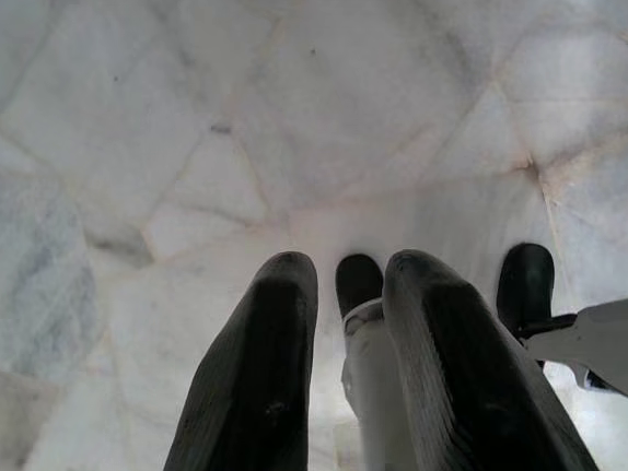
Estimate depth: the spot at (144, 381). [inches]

27.5 inches

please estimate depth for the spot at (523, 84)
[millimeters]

636 millimeters

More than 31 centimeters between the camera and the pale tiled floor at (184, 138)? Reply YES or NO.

YES

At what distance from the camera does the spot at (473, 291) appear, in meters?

0.075 meters

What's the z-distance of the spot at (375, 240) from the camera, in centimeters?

65.3 centimeters

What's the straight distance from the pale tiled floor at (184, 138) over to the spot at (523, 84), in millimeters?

511 millimeters

